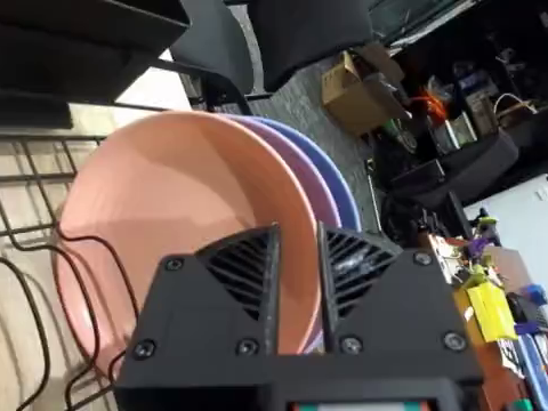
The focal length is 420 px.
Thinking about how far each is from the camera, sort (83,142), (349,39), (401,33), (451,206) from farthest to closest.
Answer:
(401,33) > (451,206) > (349,39) > (83,142)

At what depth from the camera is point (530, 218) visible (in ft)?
9.683

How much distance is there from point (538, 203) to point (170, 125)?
3308mm

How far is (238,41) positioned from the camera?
4.576ft

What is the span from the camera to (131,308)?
277 mm

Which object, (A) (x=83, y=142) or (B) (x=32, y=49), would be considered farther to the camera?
(A) (x=83, y=142)

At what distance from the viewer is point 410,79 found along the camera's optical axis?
314.7 cm

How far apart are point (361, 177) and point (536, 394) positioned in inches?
68.04

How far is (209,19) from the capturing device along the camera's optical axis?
131.4 centimetres

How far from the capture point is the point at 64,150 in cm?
31.8

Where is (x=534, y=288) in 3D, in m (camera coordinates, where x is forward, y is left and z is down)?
(2.398, -1.542, 0.491)

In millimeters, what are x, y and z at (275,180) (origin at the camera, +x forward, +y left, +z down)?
(219, -1, -13)

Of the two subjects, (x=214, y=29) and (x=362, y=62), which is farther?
(x=362, y=62)

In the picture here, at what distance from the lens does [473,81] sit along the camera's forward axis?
2.942 metres

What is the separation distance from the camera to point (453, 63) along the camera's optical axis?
298.3cm

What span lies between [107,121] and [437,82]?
3170 mm

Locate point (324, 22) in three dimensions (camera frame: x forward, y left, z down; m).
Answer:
(1.235, -0.152, -0.549)

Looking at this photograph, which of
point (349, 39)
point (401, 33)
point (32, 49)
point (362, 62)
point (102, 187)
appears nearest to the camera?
point (32, 49)

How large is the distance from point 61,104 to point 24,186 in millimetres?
60

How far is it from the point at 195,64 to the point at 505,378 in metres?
1.301

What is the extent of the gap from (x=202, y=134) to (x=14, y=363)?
0.168 meters

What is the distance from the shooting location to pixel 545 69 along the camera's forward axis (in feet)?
8.815
